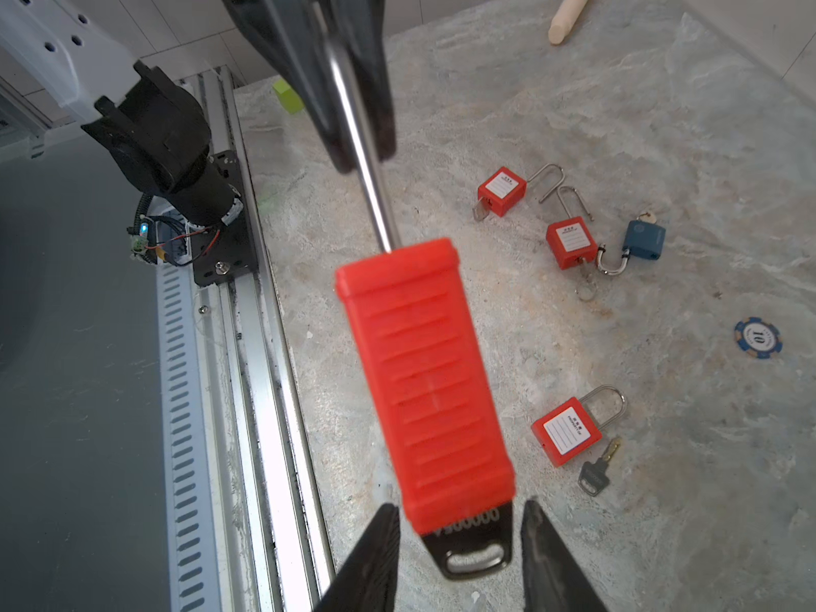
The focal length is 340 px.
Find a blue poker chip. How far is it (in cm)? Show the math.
Pixel: (757, 336)
Endpoints: (749, 355), (767, 321)
Size in the image = sqrt((767 - 749)**2 + (355 - 321)**2) = 38 px
True size ~ 3.9 cm
Depth = focal length * true size / size in the image = 340 * 3.9 / 38 = 34.9 cm
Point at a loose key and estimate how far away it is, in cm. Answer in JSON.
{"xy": [594, 475], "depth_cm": 29.7}
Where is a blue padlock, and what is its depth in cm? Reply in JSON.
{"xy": [644, 241], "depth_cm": 36.7}
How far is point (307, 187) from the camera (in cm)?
45.8
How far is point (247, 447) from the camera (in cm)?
32.9
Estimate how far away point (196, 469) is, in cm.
32.3
